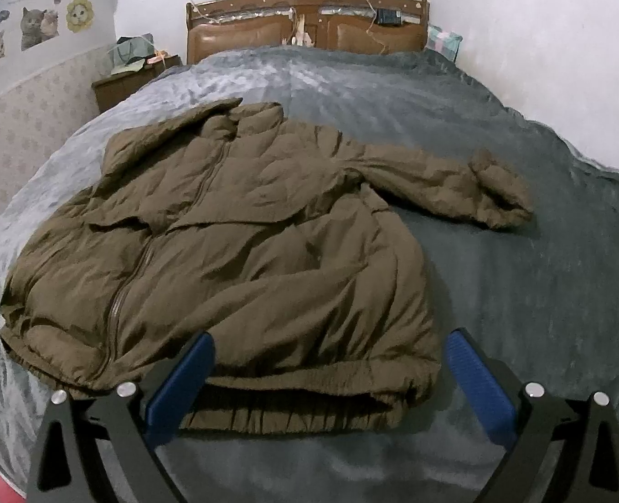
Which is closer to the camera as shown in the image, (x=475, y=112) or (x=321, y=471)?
(x=321, y=471)

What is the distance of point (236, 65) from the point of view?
1.292 m

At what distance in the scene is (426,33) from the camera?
4.657 feet

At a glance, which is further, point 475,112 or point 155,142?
point 475,112

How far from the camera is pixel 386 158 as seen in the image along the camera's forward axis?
0.440 m

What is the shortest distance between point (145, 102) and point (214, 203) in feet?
3.370

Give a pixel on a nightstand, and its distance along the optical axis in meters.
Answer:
[132, 81], 1.455 meters

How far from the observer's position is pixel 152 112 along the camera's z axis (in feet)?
2.511

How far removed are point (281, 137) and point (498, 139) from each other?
0.594m

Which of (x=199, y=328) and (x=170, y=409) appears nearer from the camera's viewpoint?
(x=170, y=409)

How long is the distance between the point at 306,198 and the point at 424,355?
8.93 inches

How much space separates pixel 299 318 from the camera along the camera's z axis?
0.631 ft

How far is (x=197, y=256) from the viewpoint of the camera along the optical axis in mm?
256

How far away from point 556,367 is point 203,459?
0.365 meters

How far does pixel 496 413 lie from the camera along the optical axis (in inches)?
2.46

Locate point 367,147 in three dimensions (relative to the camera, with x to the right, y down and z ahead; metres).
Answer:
(0.106, -0.196, 0.500)

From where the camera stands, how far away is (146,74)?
4.733 ft

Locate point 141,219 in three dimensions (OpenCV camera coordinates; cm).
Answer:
(-20.4, -3.8, 29.6)
